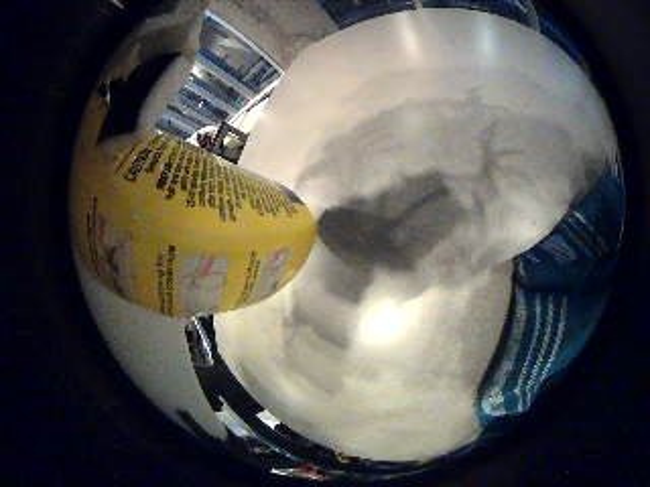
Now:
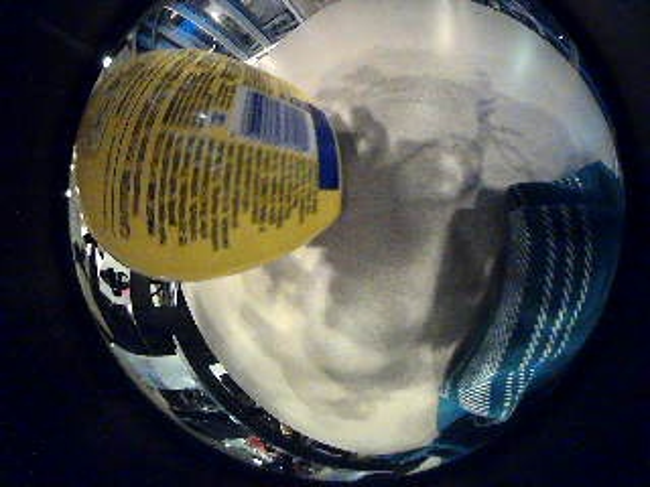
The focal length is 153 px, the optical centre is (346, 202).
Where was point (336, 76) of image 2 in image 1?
[326, 140]
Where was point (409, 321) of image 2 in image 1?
[431, 346]
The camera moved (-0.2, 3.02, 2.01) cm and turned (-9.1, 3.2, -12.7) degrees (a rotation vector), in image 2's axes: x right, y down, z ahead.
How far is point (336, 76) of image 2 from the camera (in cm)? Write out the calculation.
Match in image 1: (326, 140)
Lens distortion: too large to triangulate
Estimated depth: about 12.4 cm
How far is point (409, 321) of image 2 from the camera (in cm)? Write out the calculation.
Match in image 1: (431, 346)
Lens distortion: too large to triangulate
Estimated depth: about 6.4 cm
